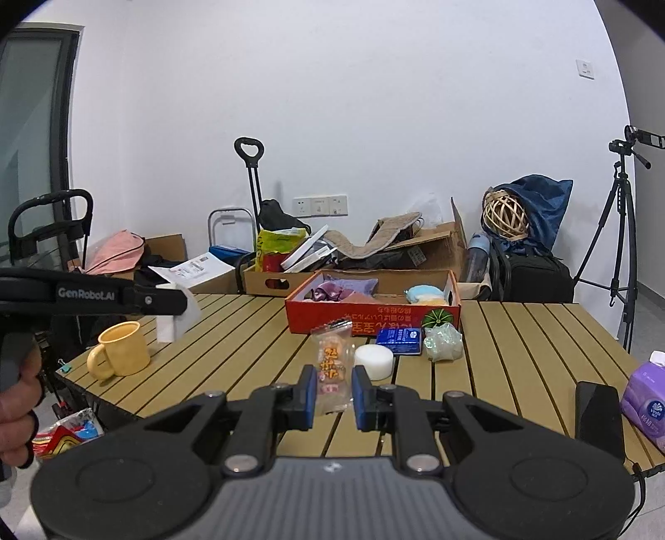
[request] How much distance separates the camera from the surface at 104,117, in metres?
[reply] 1.365 metres
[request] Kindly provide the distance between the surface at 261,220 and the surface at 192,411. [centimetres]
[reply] 119.1 centimetres
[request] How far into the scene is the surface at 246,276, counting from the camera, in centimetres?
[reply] 84.5 centimetres
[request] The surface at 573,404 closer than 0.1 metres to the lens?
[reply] nope
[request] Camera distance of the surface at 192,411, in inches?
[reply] 3.1 inches
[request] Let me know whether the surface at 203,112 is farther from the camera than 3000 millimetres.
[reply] nope
